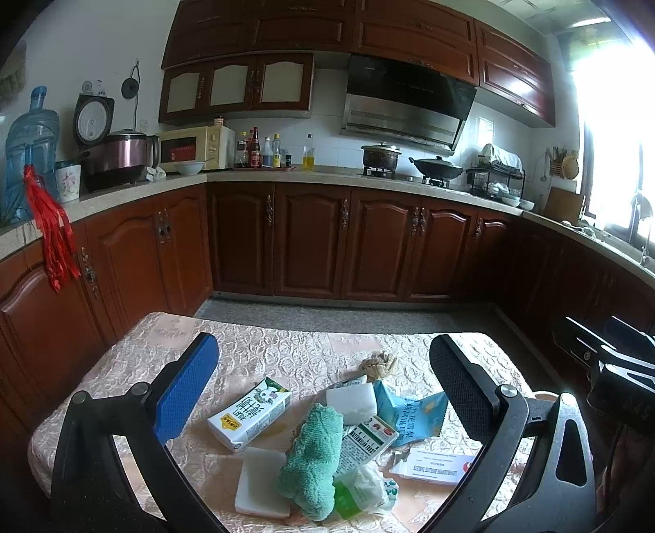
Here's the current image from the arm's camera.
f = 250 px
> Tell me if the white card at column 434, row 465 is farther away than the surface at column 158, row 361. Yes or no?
no
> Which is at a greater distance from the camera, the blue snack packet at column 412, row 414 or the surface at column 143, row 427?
The blue snack packet at column 412, row 414 is deeper.
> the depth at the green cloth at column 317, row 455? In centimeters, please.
Looks like 19.7 centimeters.
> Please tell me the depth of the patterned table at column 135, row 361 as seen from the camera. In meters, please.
That's 0.344 meters.
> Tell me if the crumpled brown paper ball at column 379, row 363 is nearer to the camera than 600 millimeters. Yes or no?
yes
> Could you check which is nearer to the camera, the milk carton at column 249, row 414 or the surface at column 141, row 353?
The milk carton at column 249, row 414 is closer.
